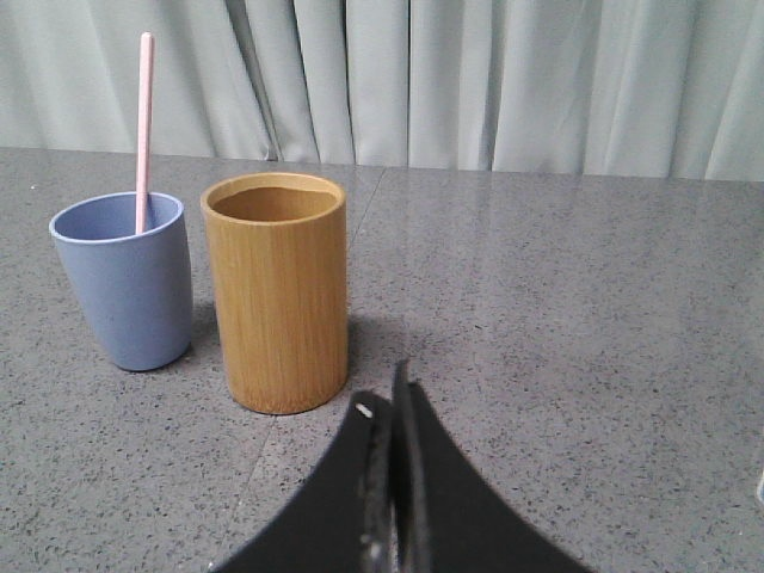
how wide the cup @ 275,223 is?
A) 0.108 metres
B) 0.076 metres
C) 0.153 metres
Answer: B)
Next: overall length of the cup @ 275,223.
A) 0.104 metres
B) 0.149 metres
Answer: B)
